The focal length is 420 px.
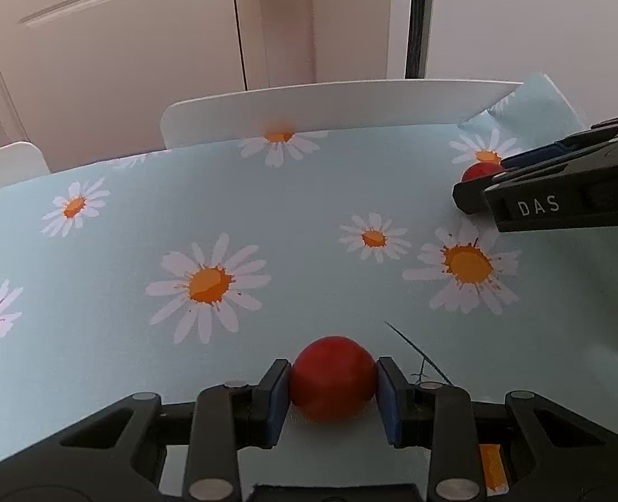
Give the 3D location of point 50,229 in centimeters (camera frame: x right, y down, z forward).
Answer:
(-17.7, -1.7, 24.7)

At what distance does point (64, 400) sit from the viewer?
166mm

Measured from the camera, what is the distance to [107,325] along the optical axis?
7.67 inches

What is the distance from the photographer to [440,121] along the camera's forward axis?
0.960ft

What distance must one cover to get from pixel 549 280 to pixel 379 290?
9.5cm

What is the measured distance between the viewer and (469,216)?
23.2 cm

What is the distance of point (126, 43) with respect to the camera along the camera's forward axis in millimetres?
990

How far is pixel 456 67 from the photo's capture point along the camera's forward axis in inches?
13.33

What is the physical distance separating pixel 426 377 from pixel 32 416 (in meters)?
0.19

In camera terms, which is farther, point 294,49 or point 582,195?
point 294,49

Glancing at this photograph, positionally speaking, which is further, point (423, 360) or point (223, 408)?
point (423, 360)

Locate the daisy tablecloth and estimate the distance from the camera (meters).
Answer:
(206, 223), 0.239 meters

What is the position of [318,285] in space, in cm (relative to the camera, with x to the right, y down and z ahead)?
(0.5, 1.7, 20.5)

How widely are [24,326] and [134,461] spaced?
180mm

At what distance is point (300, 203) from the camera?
24.6 cm

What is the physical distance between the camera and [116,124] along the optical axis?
46.30 inches

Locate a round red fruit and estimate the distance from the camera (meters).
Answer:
(333,377), 0.136 meters

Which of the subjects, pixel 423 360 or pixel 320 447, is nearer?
pixel 320 447

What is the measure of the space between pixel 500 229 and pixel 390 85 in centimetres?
15.9
